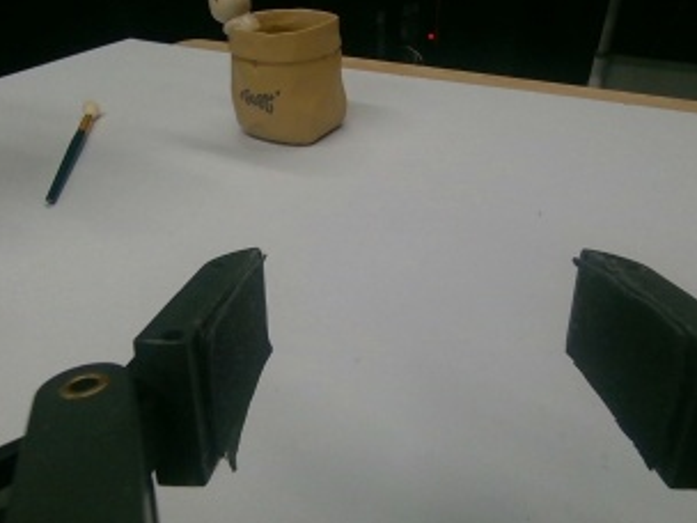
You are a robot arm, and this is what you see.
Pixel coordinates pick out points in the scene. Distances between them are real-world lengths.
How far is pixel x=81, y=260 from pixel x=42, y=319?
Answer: That's roughly 4.5 centimeters.
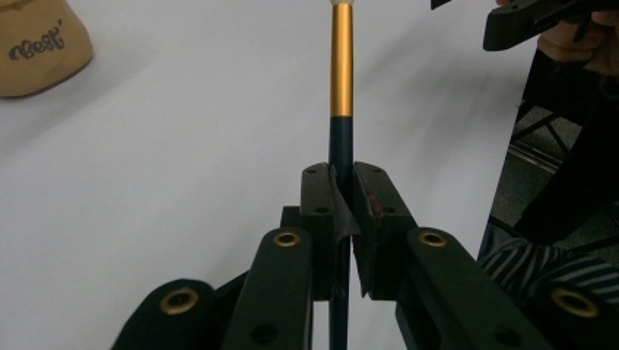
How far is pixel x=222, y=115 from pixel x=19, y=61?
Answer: That's roughly 13.2 centimeters.
